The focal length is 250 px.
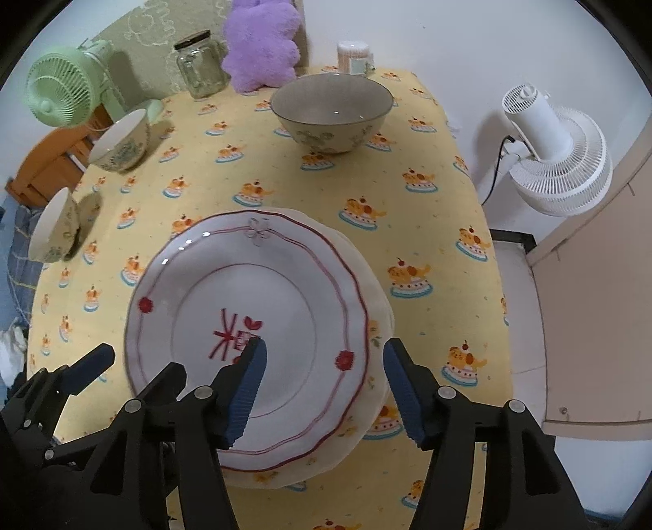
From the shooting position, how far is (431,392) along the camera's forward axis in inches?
2.99

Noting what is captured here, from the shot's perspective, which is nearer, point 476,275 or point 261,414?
point 261,414

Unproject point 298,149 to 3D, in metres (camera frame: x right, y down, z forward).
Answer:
(-0.030, -0.154, 0.270)

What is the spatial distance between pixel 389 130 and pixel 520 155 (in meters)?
0.343

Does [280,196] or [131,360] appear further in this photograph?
[280,196]

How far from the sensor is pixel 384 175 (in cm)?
24.9

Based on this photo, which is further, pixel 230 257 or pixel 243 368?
pixel 230 257

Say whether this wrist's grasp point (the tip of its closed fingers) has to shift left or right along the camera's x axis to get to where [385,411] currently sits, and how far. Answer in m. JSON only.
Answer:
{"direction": "right", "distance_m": 0.045}

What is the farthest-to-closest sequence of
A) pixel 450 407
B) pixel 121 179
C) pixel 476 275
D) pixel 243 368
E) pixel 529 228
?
pixel 529 228 > pixel 121 179 > pixel 476 275 > pixel 243 368 > pixel 450 407

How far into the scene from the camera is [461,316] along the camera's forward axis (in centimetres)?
19.1

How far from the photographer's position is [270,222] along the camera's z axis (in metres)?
0.171

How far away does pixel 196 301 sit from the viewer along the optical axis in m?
0.179

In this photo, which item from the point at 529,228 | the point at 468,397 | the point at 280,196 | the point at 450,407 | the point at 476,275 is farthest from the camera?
the point at 529,228

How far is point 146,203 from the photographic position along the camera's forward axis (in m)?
0.259

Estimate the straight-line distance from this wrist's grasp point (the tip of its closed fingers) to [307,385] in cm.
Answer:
3.9

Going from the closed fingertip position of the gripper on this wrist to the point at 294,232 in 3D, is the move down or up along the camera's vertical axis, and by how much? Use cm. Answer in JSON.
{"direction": "up", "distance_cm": 6.9}

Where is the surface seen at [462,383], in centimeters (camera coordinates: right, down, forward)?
(11.4, 8.5, 17.1)

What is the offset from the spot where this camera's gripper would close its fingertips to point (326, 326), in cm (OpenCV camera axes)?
(0.0, -0.6, 2.9)

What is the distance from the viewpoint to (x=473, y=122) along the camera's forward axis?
46.4 centimetres

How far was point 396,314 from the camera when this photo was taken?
19.6 cm

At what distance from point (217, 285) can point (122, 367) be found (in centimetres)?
15.2

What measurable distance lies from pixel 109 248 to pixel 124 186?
0.374 feet

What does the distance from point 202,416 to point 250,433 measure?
0.303 ft

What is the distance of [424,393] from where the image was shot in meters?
0.076

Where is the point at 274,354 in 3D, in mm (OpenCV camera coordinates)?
(-33, 51, 164)

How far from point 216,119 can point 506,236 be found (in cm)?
123.9

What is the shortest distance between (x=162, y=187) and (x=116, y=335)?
19.5cm
